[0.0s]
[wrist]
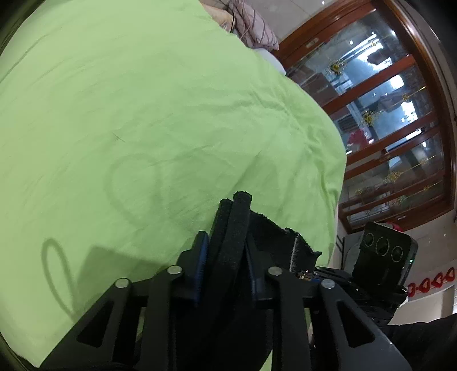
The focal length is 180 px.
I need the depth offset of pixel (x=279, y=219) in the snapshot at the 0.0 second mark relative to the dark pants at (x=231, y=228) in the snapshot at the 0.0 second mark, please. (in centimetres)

7.6 cm farther.

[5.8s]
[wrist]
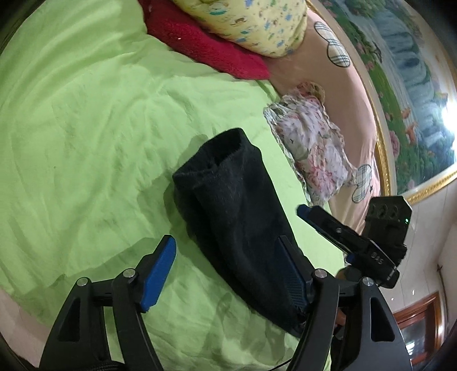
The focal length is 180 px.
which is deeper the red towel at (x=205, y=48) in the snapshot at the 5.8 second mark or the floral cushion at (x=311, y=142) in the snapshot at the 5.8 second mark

The floral cushion lies farther out.

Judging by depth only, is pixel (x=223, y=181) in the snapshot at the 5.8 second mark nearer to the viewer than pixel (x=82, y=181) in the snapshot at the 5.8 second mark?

No

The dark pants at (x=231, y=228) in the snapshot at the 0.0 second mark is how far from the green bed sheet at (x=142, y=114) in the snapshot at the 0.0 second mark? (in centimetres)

I get 11.9 cm.

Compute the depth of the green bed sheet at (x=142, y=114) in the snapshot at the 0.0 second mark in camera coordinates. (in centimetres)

About 13.0 cm.

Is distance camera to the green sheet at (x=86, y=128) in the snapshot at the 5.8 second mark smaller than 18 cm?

Yes

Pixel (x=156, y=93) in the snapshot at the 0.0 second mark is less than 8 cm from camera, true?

No

